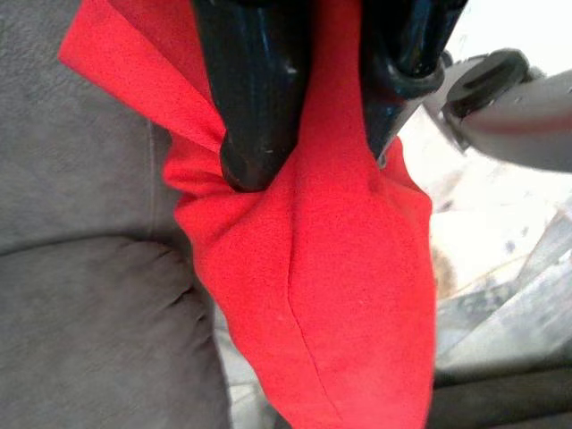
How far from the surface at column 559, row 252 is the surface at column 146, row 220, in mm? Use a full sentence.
The straight-line distance between the surface at column 146, row 220 and the surface at column 559, row 252 is 1048 mm.

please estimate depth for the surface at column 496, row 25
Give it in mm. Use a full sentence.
Seen from the camera, the surface at column 496, row 25 lies at a depth of 662 mm.

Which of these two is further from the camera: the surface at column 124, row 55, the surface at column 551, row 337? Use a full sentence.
Of the surface at column 124, row 55 and the surface at column 551, row 337, the one sitting further away is the surface at column 551, row 337.

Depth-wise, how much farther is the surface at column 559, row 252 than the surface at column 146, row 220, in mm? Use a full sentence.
The range offset of the surface at column 559, row 252 beyond the surface at column 146, row 220 is 616 mm.

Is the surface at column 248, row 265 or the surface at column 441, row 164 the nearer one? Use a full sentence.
Out of the surface at column 248, row 265 and the surface at column 441, row 164, closest to the camera is the surface at column 248, row 265.

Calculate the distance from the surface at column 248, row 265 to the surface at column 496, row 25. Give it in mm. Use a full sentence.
A straight line from the surface at column 248, row 265 to the surface at column 496, row 25 would be 799 mm long.

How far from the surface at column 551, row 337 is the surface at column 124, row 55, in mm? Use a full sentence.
Measured in 3D, the distance from the surface at column 124, row 55 to the surface at column 551, row 337 is 1326 mm.

